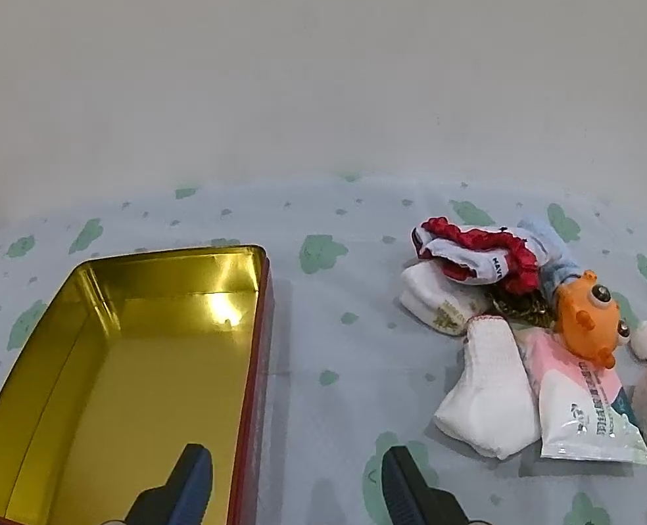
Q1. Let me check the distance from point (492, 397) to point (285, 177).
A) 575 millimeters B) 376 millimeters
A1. B)

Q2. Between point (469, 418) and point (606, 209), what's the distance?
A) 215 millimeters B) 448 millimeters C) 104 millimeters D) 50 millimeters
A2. B)

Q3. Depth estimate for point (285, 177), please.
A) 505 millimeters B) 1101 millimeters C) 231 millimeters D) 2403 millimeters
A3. A)

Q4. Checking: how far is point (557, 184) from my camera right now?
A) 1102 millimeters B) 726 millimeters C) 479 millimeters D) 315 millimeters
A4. C)

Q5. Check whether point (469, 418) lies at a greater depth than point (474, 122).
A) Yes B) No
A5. B)

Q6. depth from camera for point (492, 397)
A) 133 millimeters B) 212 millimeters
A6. B)

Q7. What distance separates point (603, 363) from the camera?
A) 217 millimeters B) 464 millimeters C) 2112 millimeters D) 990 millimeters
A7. A)

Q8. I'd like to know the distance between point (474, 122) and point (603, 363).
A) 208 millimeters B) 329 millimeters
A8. B)

